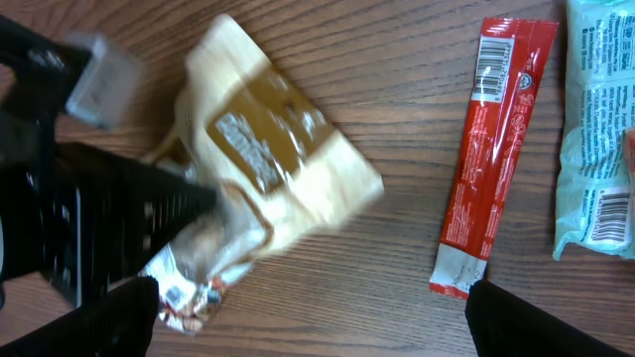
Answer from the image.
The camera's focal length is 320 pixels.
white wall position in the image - Not found.
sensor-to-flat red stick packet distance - 170 millimeters.
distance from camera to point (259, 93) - 221 millimeters.
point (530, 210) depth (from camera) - 176 millimeters.
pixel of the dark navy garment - Not in view.
